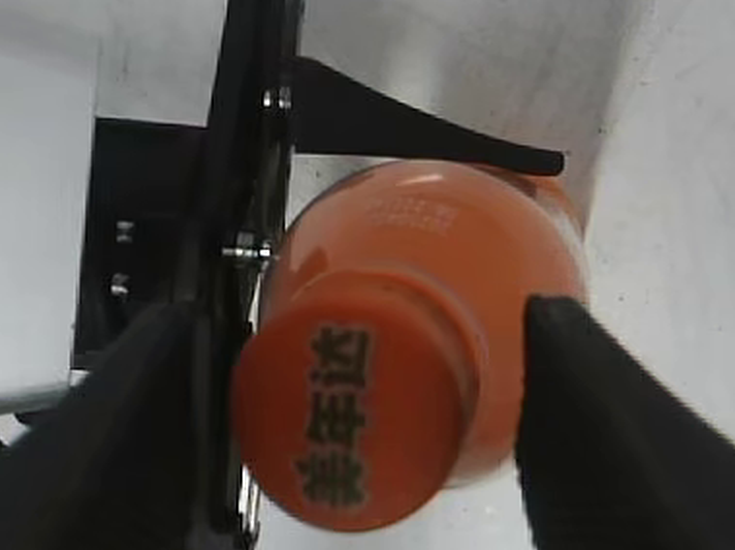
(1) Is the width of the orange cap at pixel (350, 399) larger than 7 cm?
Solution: No
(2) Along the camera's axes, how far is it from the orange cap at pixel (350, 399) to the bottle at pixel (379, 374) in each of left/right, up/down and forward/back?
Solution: 0.3 cm to the right; 0.3 cm up; 0.1 cm back
